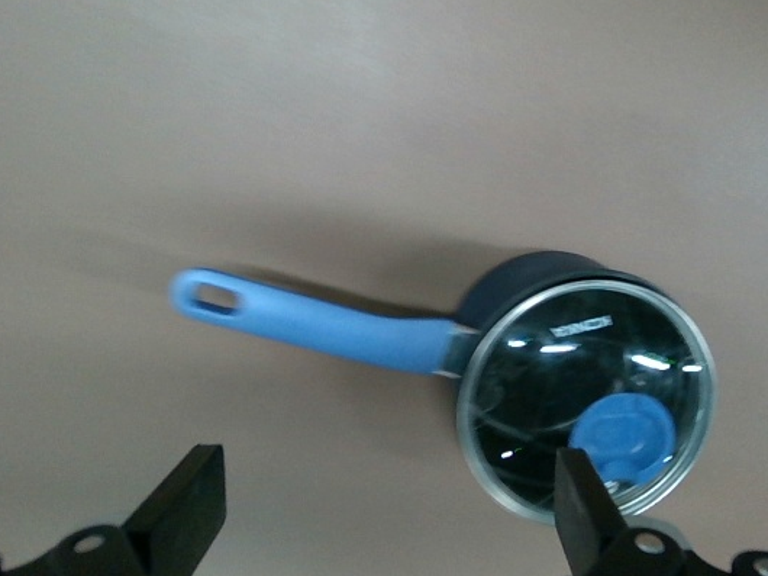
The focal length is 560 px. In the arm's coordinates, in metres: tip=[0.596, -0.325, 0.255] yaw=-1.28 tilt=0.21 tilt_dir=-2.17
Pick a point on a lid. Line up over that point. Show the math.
Lid: pixel (570, 359)
Spot straight below the gripper: (365, 243)
Error right in the image ≈ 0.128 m
Error up in the image ≈ -0.065 m
Image right, in the arm's axes = (cos(yaw), sin(yaw)) = (cos(-1.28), sin(-1.28)) = (0.287, -0.958)
Image up, in the arm's axes = (-sin(yaw), cos(yaw)) = (0.958, 0.287)
Move = error right * image right + error up * image up = 0.128 * (0.287, -0.958) + (-0.065) * (0.958, 0.287) = (-0.026, -0.141) m
Goal = tip + move = (0.596, -0.325) + (-0.026, -0.141) = (0.570, -0.466) m
Distance to move = sqrt((-0.026)^2 + (-0.141)^2) = 0.143 m
Lined up before the move (within 0.02 m)? 0.143 >= 0.02, so no
